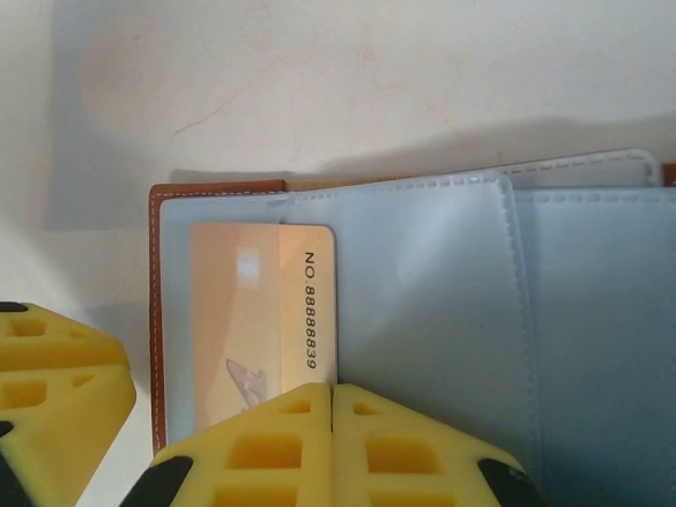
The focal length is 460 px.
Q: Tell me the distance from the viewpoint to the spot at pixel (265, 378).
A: 4.3 inches
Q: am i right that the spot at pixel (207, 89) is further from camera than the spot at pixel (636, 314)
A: yep
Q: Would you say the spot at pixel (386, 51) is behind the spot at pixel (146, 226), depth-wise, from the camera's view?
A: nope
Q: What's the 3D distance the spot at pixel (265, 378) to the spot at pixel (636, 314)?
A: 3.1 inches
